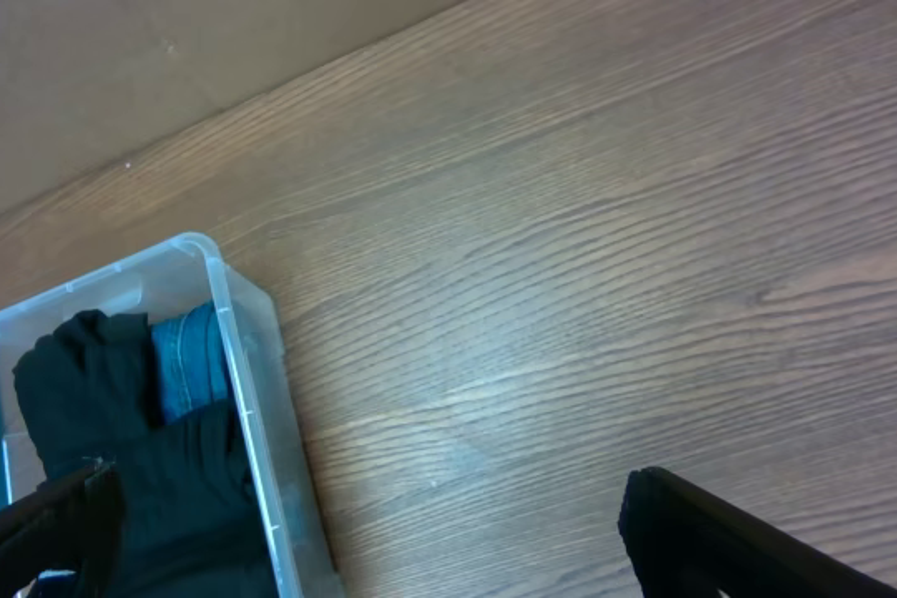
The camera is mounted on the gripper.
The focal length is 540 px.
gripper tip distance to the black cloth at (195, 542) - 376 millimetres
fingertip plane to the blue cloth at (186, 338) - 341 millimetres
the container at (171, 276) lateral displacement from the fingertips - 176 millimetres to the left
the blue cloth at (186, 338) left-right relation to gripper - left
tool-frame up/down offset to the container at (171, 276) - 106 millimetres down
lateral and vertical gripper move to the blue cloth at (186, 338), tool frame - 165 millimetres to the left / 157 millimetres down
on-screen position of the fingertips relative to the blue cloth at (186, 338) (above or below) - below
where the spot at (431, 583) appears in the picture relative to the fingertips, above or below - below
